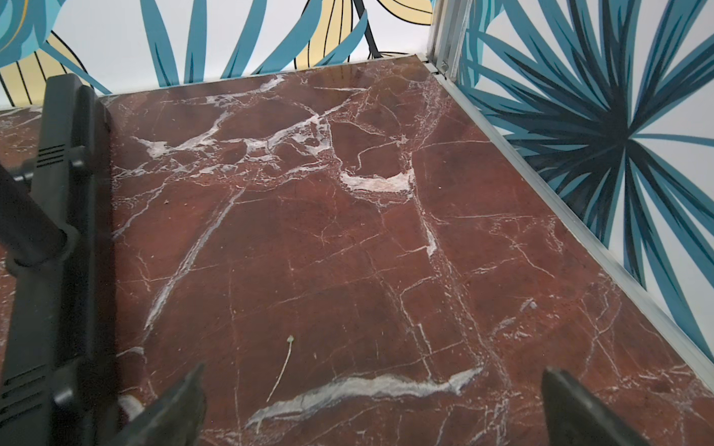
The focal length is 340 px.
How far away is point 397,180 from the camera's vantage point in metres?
0.295

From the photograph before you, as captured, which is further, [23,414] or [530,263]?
[530,263]

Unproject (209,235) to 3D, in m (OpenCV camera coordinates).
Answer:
(-0.107, 0.007, 0.255)

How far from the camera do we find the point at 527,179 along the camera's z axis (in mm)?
301

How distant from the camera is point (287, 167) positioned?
0.984ft

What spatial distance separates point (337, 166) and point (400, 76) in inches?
6.67

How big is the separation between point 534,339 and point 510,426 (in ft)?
0.170

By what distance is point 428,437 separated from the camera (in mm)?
184

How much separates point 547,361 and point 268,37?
0.410m

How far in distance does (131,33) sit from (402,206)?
335mm

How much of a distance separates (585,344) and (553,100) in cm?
22.7

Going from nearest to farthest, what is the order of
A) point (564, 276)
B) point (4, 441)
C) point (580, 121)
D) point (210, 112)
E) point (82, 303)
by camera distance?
point (4, 441) → point (82, 303) → point (564, 276) → point (580, 121) → point (210, 112)

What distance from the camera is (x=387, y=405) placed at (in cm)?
19.3

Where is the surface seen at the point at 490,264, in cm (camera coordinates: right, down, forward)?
(9.8, 2.8, 24.7)

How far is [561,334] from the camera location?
8.57 inches

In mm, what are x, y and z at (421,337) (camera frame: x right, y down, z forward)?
(40, 65, 215)

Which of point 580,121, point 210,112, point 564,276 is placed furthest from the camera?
point 210,112

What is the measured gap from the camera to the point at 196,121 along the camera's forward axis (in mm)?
333

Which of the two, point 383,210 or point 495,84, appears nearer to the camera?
point 383,210

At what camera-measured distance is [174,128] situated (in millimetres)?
328

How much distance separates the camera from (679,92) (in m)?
0.224

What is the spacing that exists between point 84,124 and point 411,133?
0.915 feet

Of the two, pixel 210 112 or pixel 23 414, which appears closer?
pixel 23 414
